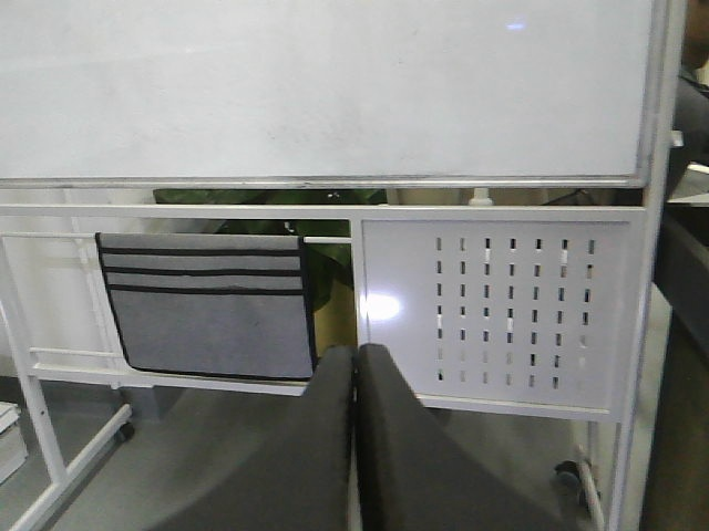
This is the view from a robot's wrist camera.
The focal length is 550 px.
* **depth to the spot at (273, 167):** 35.8 inches.
* **depth to the spot at (348, 208):** 35.3 inches.
* **depth to the spot at (635, 253):** 32.8 inches.
* **depth to the spot at (132, 179):** 38.1 inches.
